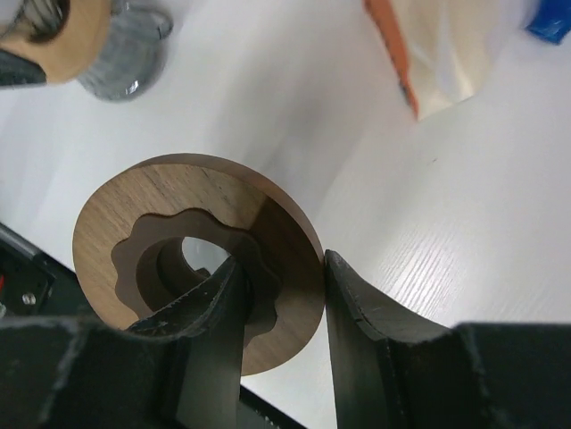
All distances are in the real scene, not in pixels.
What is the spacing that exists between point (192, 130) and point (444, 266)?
0.299 metres

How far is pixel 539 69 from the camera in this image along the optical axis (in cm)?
30.8

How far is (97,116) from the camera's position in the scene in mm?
408

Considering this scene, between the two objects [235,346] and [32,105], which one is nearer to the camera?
[235,346]

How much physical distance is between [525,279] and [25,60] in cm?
40.1

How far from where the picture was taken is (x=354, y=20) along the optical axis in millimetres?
339

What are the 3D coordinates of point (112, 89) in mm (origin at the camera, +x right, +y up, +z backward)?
(-185, 133, -363)

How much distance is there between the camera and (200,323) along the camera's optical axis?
0.241ft

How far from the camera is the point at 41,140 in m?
0.429

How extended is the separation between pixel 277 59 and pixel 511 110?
0.229 metres

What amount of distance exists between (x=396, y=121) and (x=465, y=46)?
9.3cm

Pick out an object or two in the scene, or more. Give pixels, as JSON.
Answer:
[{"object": "wooden ring", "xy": [179, 191]}]

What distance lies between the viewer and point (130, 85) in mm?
366

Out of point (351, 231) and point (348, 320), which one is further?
point (351, 231)

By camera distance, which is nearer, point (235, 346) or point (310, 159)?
point (235, 346)

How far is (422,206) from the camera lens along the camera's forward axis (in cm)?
33.9

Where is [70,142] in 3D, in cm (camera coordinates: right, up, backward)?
(-26.6, 9.0, -42.0)

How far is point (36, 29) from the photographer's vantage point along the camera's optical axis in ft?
0.883
